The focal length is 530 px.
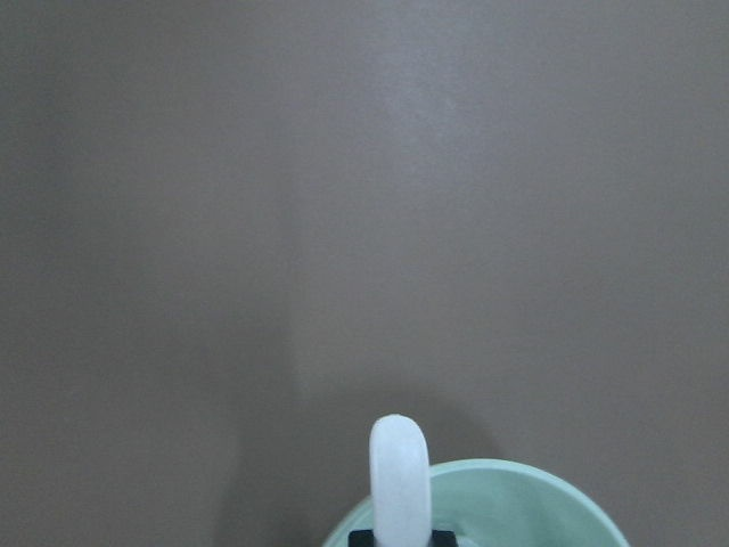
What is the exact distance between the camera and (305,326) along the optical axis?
0.240 metres

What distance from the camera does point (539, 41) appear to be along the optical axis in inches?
11.60

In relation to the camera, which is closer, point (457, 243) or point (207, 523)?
point (207, 523)

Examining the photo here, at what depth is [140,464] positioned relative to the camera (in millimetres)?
219

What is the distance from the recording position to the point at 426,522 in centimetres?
13.6

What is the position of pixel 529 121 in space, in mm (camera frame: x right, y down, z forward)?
(87, -83, 282)

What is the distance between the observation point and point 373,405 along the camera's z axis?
0.238 metres

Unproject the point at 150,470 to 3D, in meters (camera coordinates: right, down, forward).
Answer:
(-0.089, 0.080, 0.219)

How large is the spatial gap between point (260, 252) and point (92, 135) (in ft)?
0.306

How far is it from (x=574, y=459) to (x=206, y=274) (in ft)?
0.626

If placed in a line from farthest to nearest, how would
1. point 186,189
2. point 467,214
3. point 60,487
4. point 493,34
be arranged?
1. point 493,34
2. point 467,214
3. point 186,189
4. point 60,487

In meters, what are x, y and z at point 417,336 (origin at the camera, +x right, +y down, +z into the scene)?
(0.025, 0.028, 0.248)

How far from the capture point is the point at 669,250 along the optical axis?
28.1 centimetres

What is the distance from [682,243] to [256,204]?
0.224 metres

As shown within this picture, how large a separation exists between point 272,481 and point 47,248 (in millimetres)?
140

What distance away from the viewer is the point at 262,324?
0.237 metres

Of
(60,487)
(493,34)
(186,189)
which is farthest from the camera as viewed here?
(493,34)

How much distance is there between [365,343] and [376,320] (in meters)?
0.012

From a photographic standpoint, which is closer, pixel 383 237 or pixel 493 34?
pixel 383 237

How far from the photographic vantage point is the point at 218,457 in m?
0.224

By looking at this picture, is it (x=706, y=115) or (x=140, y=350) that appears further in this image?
(x=706, y=115)

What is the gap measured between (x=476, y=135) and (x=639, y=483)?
18.8cm

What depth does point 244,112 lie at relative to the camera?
256 mm
